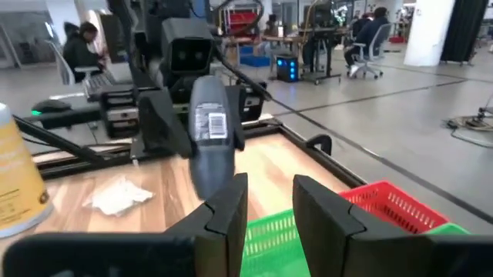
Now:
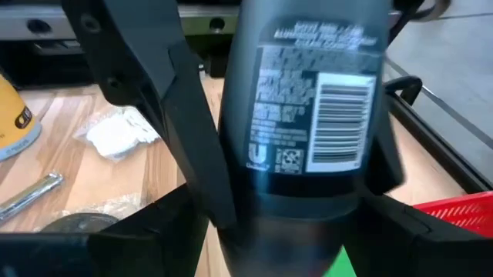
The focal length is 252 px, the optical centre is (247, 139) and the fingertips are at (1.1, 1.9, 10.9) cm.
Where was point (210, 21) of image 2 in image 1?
[182, 108]
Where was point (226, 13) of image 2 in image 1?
[186, 105]
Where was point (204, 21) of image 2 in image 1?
[180, 108]
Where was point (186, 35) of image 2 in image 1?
[176, 113]
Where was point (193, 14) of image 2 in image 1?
[177, 106]
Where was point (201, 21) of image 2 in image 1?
[179, 108]
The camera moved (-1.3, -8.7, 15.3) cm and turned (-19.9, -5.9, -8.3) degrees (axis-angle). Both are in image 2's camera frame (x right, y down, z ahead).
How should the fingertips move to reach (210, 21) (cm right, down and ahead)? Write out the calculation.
Same point in image 1: (182, 108)
Lens distortion: small, but the parallax is too slight for a reliable depth
Depth: about 9.9 cm
Right of the camera = (x - centre x) * depth / focal length = (210 - 247) * 9.9 / 252 = -1.5 cm
Down from the camera = (y - centre y) * depth / focal length = (21 - 139) * 9.9 / 252 = -4.6 cm
From the fingertips = (right, down, depth) - fingertips = (-1.5, -4.6, 9.9) - (1.1, 1.9, 10.9) = (-2.6, -6.5, -1.0) cm
If I closed now, would that point be between the fingertips? no
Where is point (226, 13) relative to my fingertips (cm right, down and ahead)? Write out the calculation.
Same point in image 1: (186, 105)
Lens distortion: small, but the parallax is too slight for a reliable depth
Depth: about 9.9 cm
Right of the camera = (x - centre x) * depth / focal length = (226 - 247) * 9.9 / 252 = -0.8 cm
Down from the camera = (y - centre y) * depth / focal length = (13 - 139) * 9.9 / 252 = -5.0 cm
From the fingertips = (right, down, depth) - fingertips = (-0.8, -5.0, 9.9) - (1.1, 1.9, 10.9) = (-1.9, -6.9, -1.0) cm
If I closed now, would that point be between the fingertips? no
